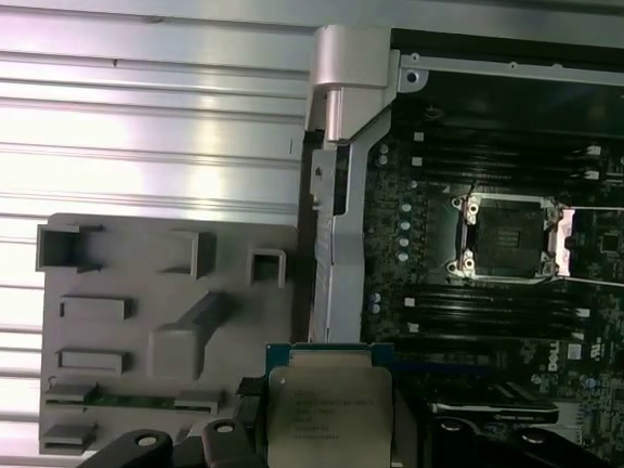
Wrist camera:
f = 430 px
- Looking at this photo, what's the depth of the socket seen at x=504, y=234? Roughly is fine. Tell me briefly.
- Close to 37 centimetres.
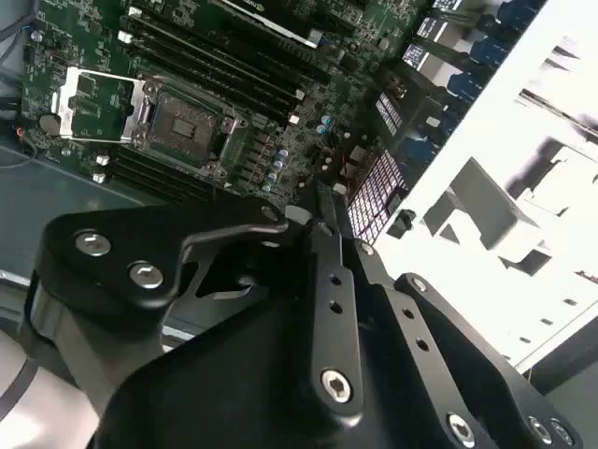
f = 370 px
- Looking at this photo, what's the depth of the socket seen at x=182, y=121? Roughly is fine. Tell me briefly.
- Close to 34 centimetres.
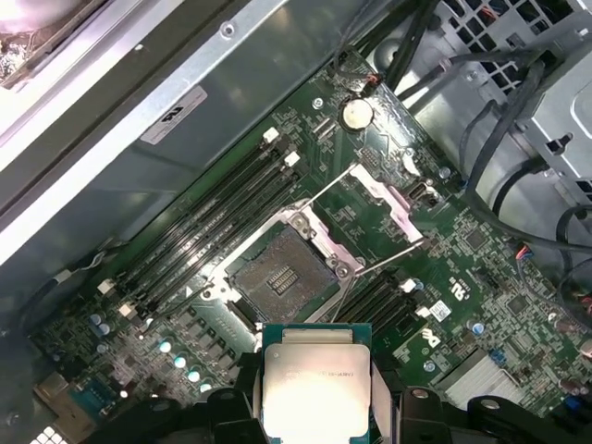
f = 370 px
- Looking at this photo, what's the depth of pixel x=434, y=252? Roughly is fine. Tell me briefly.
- Close to 26 centimetres.
